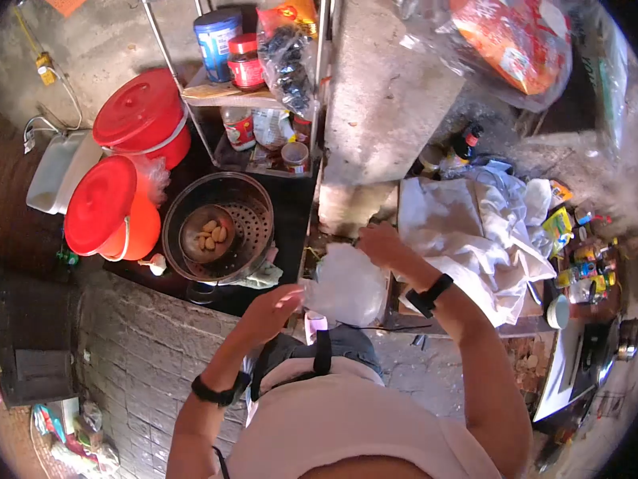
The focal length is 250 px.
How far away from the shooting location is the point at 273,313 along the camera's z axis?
0.38 metres

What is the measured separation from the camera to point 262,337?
361mm

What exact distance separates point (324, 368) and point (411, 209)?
50.0cm

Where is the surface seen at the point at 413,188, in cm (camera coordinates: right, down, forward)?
(29.0, -15.5, 70.0)

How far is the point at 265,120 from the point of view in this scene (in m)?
0.59

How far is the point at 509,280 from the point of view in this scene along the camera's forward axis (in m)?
0.57

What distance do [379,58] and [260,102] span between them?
0.775ft

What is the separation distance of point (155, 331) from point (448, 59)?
1.62 meters

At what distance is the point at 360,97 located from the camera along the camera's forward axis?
1.456ft

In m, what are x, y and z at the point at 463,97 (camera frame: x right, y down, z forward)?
(0.365, -0.347, 0.460)

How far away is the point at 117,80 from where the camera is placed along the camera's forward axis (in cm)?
47.2

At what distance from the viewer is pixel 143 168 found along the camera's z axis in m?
0.47

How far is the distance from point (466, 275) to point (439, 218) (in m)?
0.19

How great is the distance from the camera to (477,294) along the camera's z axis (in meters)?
0.56

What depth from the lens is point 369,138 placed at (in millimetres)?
559

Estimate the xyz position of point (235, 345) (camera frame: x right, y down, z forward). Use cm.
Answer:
(-12.2, 15.9, 32.8)
